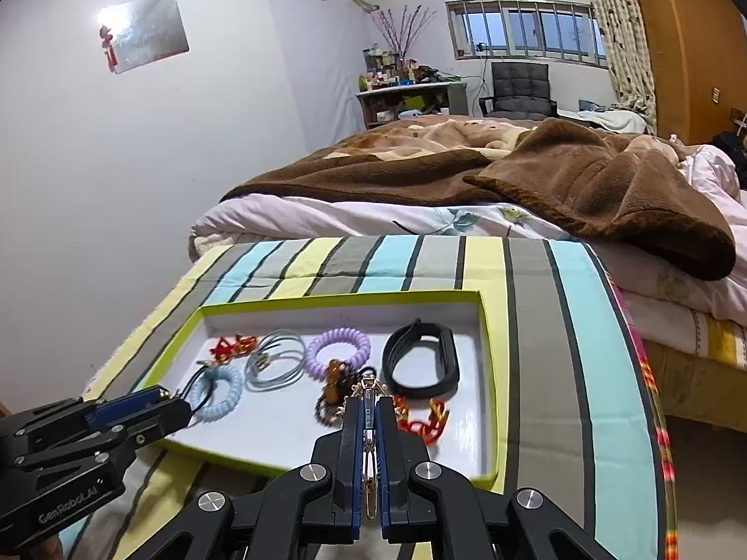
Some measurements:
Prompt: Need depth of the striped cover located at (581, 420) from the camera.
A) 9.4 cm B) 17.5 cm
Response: B

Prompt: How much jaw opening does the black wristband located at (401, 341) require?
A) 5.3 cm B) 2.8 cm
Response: A

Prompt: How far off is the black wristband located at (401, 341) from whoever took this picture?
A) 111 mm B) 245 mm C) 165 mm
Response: B

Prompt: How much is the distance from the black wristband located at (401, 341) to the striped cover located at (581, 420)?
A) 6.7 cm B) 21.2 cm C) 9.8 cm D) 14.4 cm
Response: D

